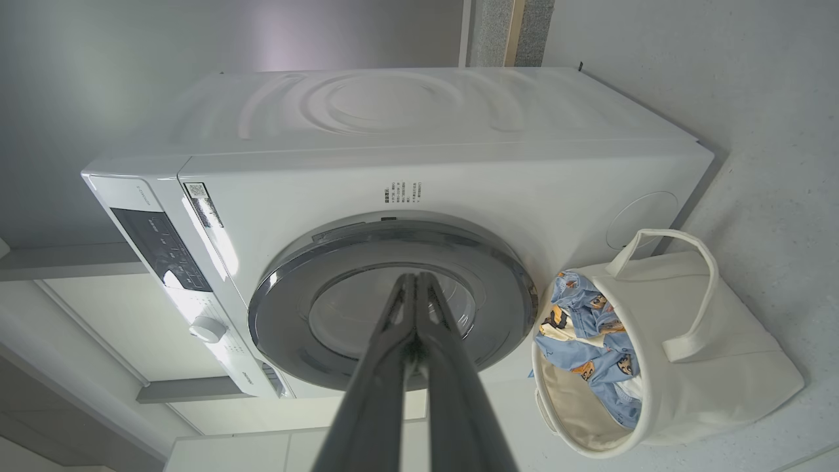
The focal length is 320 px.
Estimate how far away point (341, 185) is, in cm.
40.4
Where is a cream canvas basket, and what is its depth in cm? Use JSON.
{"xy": [721, 375], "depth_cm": 34.8}
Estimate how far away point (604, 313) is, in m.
0.436
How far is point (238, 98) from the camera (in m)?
0.576
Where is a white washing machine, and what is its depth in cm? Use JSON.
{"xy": [310, 182], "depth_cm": 39.8}
